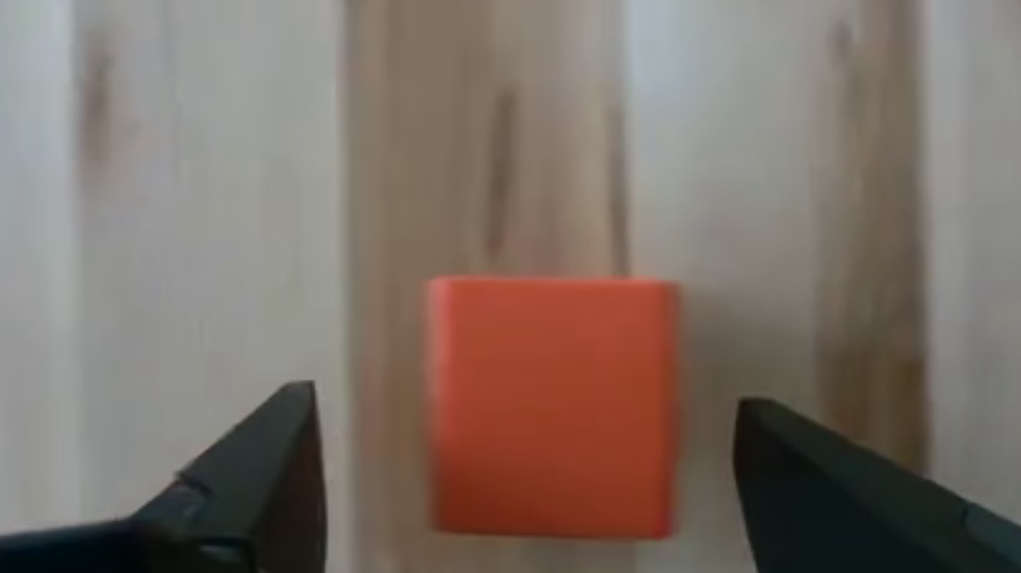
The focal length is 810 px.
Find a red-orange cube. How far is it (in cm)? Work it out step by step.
Pixel: (554, 404)
Endpoints: (553, 278), (553, 536)
Span in the image = 536 - 278 = 258 px
Actual span ~ 3.0 cm
Depth = focal length * actual span / span in the image = 810 * 3.0 / 258 = 9.4 cm
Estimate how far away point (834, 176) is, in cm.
11.7
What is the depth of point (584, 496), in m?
0.093
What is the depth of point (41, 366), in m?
0.126
